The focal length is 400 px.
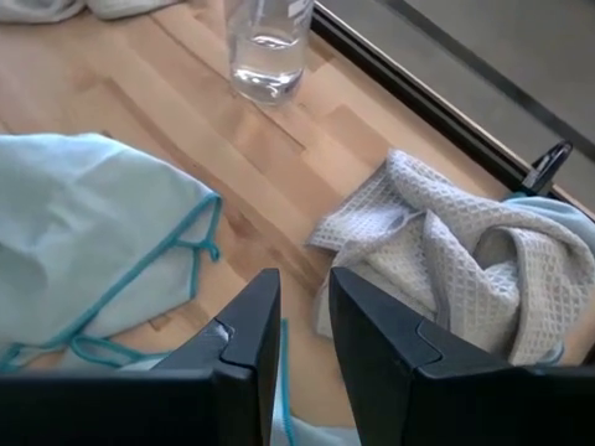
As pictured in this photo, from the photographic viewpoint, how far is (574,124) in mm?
1610

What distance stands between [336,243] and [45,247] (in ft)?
0.772

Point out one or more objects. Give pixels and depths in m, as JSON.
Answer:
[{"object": "blue towel", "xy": [44, 236], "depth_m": 0.308}]

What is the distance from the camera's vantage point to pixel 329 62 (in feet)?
1.583

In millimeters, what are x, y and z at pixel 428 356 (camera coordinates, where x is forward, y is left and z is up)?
(63, -20, -21)

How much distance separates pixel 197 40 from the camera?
0.480 m

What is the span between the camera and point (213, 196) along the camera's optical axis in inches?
15.05

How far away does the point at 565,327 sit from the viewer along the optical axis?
0.330 meters

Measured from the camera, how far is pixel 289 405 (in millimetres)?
338

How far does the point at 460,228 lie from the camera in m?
0.337

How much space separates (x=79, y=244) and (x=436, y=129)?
1.250ft

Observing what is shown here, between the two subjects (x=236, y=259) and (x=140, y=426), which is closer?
(x=140, y=426)

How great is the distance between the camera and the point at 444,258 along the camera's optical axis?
1.025 feet

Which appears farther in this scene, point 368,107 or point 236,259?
point 368,107

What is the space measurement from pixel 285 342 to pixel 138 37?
394 millimetres

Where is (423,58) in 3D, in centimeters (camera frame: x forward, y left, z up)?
(166.4, -51.1, 67.0)

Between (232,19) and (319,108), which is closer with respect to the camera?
(232,19)

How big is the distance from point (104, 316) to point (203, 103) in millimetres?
248
